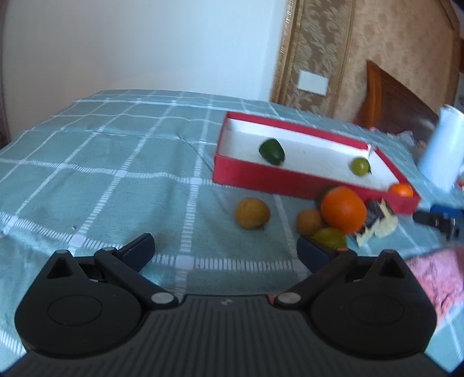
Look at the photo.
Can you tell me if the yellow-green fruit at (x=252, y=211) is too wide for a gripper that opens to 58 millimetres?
nope
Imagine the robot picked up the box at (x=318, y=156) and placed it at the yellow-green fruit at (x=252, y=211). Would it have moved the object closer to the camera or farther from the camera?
closer
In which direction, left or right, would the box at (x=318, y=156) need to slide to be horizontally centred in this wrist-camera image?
left
